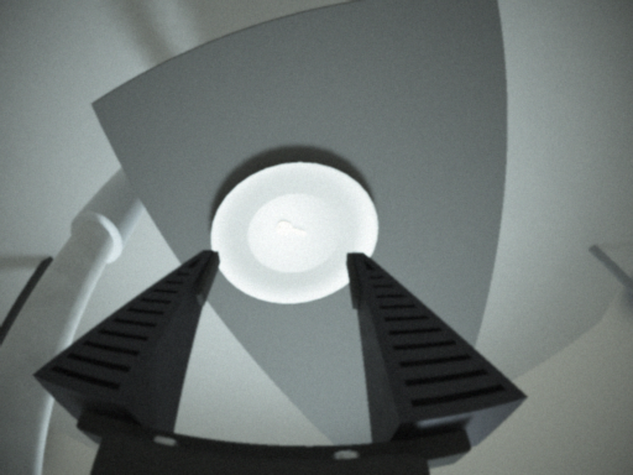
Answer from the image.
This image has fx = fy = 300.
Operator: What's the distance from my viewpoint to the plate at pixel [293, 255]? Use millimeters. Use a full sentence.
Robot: The plate at pixel [293, 255] has a depth from the camera of 450 mm.
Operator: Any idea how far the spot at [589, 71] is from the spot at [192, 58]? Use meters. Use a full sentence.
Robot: The spot at [589, 71] and the spot at [192, 58] sit about 2.186 m from each other.
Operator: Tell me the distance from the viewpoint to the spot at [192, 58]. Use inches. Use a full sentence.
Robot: From the lens, the spot at [192, 58] is about 10.9 in away.
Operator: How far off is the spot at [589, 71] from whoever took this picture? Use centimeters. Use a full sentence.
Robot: The spot at [589, 71] has a depth from the camera of 111.9 cm.
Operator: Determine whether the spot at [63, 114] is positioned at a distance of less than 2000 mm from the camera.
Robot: yes
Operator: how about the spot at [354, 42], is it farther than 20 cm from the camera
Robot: yes
